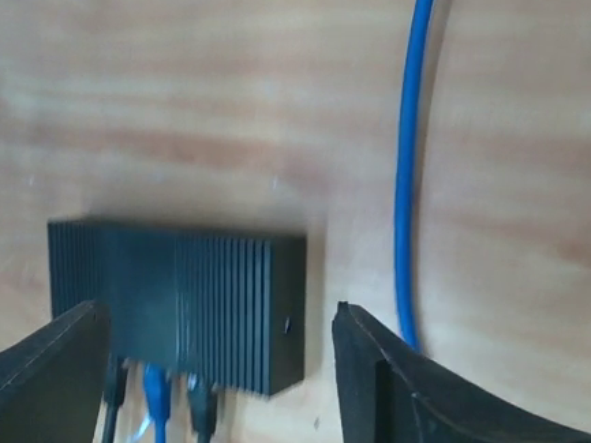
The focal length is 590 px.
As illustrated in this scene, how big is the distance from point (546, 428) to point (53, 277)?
0.901 feet

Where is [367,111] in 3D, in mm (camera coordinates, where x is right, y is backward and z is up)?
(27, -233, 43)

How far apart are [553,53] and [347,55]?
0.240 ft

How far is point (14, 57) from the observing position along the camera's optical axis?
339mm

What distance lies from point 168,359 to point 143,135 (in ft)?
0.370

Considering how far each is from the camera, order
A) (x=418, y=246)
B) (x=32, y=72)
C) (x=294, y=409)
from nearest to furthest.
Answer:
1. (x=418, y=246)
2. (x=294, y=409)
3. (x=32, y=72)

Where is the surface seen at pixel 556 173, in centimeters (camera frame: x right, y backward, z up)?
(8.5, -20.3, 1.5)

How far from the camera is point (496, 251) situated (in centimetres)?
21.4

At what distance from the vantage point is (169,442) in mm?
301

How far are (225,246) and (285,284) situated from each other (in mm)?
29

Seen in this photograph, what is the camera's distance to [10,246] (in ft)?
1.173

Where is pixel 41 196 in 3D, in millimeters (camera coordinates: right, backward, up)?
(-152, -337, 15)

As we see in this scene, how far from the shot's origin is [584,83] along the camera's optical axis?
197 mm

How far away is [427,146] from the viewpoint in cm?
22.3

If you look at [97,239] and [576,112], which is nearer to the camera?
[576,112]

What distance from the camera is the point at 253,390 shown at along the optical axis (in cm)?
23.9

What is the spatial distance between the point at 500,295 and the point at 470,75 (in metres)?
0.078

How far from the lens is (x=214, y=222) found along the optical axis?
275 millimetres

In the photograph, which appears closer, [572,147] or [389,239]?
[572,147]

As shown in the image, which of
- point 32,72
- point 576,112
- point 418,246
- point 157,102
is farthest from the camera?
point 32,72

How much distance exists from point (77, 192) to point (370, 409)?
26.4 centimetres

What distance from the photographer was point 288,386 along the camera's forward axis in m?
0.247

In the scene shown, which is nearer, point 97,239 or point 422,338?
point 422,338
